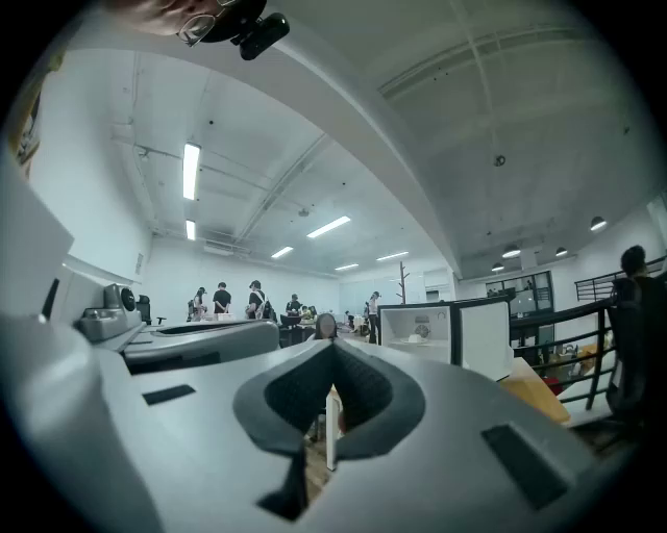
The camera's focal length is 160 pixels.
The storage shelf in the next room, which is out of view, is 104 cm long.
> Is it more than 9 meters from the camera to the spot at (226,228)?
Nope.
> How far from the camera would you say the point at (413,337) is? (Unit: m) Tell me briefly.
About 0.83 meters.
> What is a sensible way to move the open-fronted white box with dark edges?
Hold it by both sides
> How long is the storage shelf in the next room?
The storage shelf is 104 cm long.
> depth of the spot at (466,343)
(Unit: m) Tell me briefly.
Around 0.53 meters.
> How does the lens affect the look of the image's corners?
The wide fisheye lens leaves the corners dark.
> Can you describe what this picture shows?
It is a fisheye view of a large white room with ceiling lights, several people standing in the background, and grey equipment with a dark-rimmed opening up close.
